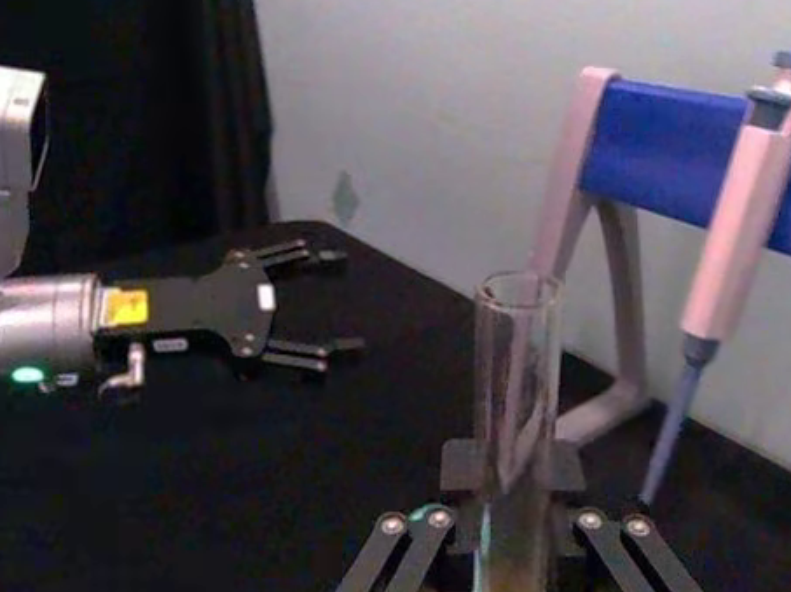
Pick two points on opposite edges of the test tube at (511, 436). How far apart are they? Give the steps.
Physical size: about 1.5 cm
Edges: (474, 436), (551, 436)
Size in the image = 551 - 474 = 77 px
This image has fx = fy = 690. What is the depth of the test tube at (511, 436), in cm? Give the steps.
Depth = focal length * physical size / size in the image = 690 * 1.5 / 77 = 13.4 cm
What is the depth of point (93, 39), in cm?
87.7
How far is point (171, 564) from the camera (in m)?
0.395
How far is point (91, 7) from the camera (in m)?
0.867
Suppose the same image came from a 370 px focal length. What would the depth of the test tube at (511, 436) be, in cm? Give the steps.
Depth = focal length * physical size / size in the image = 370 * 1.5 / 77 = 7.2 cm
